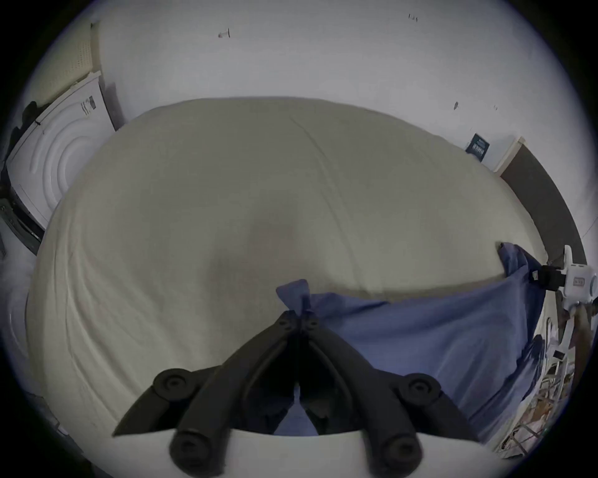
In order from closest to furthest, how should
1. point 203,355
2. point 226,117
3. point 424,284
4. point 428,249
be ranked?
point 203,355, point 424,284, point 428,249, point 226,117

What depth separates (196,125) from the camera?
32.7 centimetres

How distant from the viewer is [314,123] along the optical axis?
13.93 inches

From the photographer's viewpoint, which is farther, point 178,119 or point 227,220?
point 178,119

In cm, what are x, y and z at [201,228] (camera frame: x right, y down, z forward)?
(-11.2, -1.3, 18.4)

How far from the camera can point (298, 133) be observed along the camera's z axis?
12.39 inches

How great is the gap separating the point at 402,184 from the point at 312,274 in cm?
23.6

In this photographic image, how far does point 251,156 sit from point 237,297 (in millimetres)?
216

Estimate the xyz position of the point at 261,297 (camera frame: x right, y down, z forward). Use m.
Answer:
(-0.035, 0.053, 0.155)

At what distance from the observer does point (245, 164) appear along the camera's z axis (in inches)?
9.71

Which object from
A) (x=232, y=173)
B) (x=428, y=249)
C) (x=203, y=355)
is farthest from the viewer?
(x=232, y=173)

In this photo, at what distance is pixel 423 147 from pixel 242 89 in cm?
67.9

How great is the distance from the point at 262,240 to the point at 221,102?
56.3 cm

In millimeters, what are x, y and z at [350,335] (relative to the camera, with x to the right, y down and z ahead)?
(44, 81, 132)

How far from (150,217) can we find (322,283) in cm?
23.7

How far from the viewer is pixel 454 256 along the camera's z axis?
20.3 cm

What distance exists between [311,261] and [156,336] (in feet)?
0.593

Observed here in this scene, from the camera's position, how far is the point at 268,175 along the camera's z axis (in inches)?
9.36

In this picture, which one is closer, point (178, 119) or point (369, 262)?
point (369, 262)

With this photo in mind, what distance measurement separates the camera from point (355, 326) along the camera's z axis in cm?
13.4

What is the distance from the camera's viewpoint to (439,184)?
29.5 cm

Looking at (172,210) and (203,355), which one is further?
(172,210)

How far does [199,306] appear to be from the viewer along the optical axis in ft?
0.468
